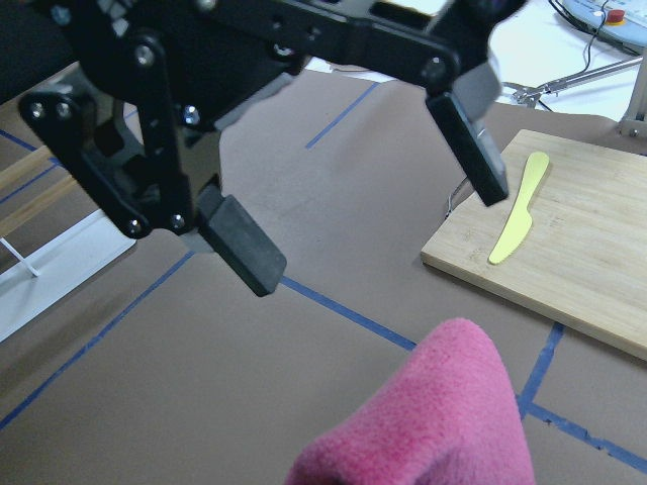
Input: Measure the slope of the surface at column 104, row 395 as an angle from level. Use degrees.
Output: 0
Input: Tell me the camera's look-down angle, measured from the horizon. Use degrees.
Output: 45
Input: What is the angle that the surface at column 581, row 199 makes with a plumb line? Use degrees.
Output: 90
